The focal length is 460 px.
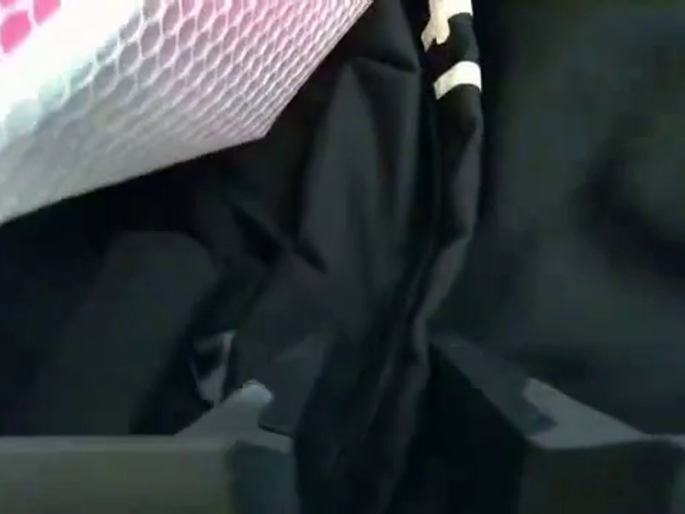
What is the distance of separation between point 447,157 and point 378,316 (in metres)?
0.044

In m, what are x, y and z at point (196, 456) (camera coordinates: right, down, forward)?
(-0.011, 0.015, 0.034)

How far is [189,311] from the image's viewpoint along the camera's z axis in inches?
4.80

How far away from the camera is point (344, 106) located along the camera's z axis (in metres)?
0.125

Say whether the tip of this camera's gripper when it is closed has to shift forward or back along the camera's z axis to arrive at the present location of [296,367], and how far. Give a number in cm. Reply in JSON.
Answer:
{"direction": "back", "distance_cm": 3.2}

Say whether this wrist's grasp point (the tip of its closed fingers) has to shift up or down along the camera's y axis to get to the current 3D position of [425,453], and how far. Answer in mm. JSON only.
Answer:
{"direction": "down", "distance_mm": 22}

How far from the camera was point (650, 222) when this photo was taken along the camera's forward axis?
0.111m

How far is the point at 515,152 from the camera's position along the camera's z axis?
11.9cm

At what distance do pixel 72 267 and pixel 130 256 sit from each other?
0.062 feet

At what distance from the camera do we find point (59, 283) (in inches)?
5.09

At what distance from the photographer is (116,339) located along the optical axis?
0.122 meters

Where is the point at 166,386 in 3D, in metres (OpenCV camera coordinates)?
(-0.046, 0.033, 0.118)

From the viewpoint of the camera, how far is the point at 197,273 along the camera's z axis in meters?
0.126

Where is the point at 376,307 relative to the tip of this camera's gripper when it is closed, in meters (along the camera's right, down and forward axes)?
(-0.001, -0.007, 0.006)

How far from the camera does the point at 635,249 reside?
11.2 cm

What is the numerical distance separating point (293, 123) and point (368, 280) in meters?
0.050

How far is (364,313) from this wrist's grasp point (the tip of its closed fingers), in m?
0.009

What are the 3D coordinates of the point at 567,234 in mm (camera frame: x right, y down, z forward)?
(55, -5, 114)

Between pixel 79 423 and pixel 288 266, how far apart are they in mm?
67

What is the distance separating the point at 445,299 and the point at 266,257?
0.048 meters

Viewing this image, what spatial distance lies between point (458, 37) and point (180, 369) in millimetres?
114

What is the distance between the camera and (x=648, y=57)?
4.57 inches
